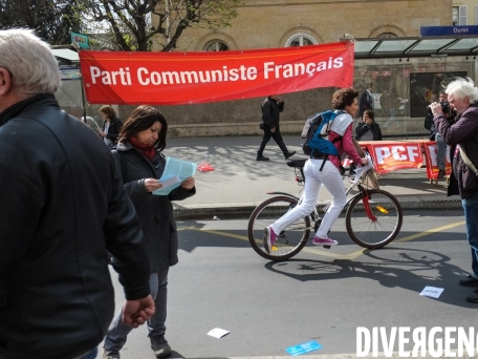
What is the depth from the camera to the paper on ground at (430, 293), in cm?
487.7
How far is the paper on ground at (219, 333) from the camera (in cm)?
413.9
